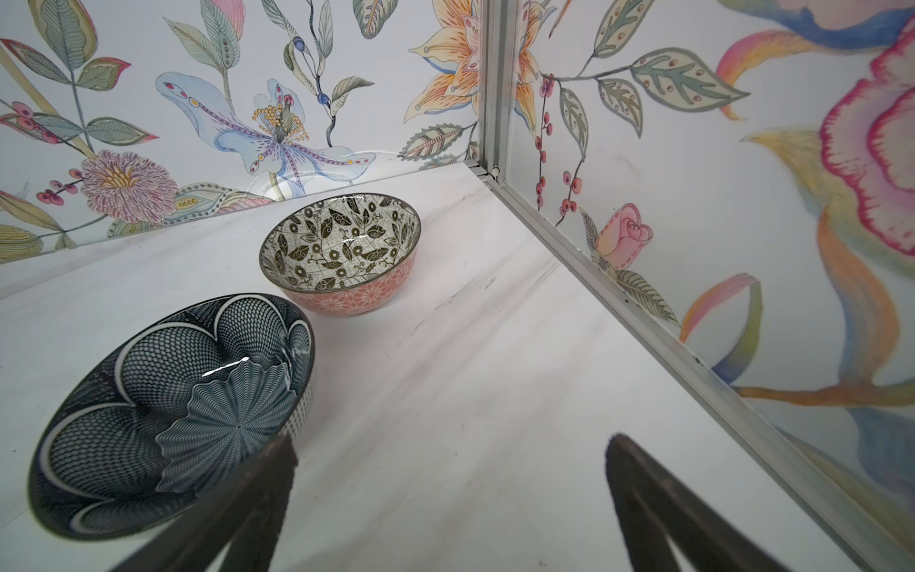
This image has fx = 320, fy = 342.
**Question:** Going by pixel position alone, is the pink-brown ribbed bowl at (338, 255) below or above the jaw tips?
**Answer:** above

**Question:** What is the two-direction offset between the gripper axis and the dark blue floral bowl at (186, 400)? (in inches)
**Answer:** 5.9 left / 2.3 down

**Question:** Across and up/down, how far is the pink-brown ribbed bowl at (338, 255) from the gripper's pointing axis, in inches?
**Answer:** 3.7 left / 1.2 down

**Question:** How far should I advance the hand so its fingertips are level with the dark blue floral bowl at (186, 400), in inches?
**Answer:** 3.0

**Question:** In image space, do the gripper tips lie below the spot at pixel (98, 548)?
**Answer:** no

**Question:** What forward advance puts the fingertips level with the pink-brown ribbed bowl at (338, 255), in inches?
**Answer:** 8.0

